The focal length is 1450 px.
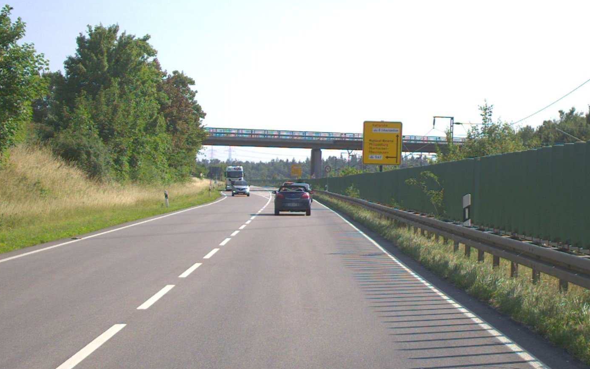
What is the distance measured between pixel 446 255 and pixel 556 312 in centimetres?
1404

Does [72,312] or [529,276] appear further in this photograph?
[529,276]

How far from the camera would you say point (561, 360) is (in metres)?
12.5

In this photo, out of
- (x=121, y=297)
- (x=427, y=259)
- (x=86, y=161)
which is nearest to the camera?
(x=121, y=297)

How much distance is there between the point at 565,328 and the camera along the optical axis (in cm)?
1441

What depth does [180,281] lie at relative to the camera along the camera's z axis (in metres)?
22.7

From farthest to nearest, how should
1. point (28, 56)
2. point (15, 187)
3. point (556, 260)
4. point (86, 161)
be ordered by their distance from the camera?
point (86, 161)
point (28, 56)
point (15, 187)
point (556, 260)

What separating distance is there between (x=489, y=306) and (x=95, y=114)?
63325 millimetres

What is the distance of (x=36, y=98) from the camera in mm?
54223

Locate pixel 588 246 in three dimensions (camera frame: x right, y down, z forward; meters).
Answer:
(3.34, 0.70, 16.45)

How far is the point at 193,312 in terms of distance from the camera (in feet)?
56.7

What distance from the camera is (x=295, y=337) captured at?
14415 mm

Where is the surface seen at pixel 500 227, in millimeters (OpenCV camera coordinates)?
(3449, 708, 24294)

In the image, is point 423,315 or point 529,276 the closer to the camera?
point 423,315

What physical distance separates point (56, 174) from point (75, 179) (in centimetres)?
531

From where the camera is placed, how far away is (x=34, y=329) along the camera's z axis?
50.3 feet

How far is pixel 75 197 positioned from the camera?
193ft

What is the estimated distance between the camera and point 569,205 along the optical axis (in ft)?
58.3

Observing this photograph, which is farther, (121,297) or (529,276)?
(529,276)

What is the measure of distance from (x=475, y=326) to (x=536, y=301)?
244cm

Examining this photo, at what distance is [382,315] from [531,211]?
465 centimetres

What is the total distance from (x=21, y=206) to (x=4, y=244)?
13433mm

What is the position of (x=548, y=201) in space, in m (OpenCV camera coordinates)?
(3.38, 0.22, 19.31)
